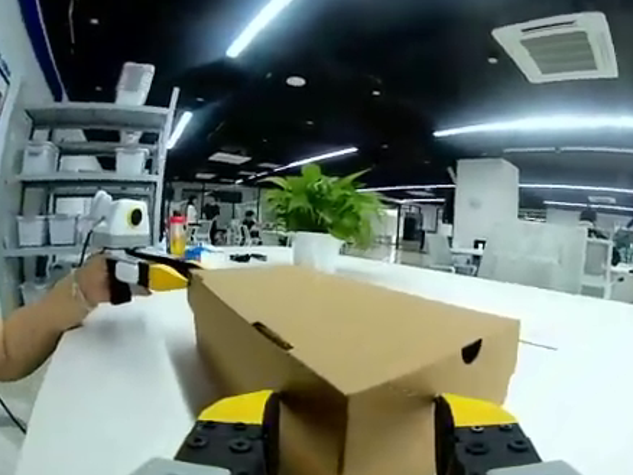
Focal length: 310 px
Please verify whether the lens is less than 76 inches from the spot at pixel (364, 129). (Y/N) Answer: N.
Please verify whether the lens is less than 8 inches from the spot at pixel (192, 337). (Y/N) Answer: N.
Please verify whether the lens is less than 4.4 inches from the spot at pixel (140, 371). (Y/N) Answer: N.
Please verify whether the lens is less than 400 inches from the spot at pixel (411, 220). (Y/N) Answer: Y.
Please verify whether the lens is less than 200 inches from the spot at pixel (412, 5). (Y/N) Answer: Y.
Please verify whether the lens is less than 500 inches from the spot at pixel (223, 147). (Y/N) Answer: Y.
